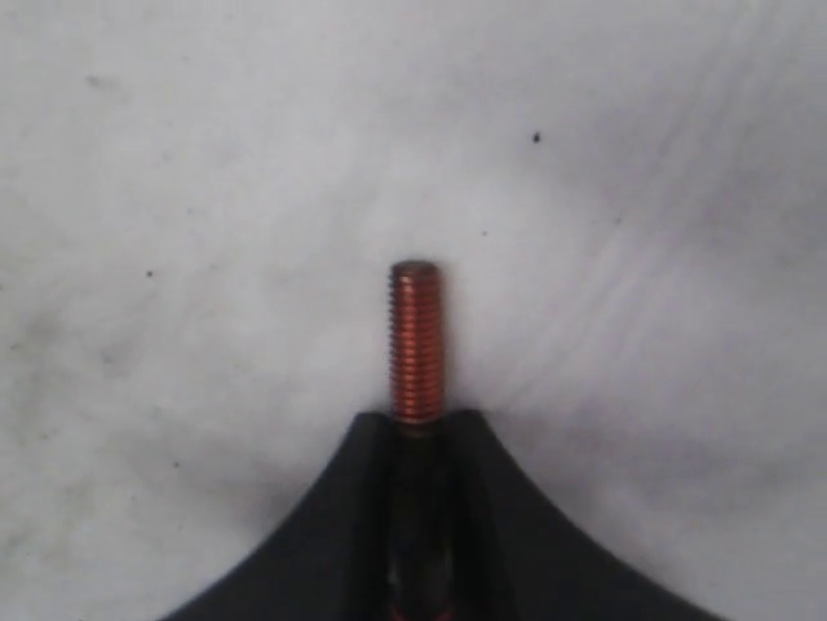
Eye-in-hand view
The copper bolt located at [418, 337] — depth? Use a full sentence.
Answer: The copper bolt located at [418, 337] lies at roughly 107 millimeters from the camera.
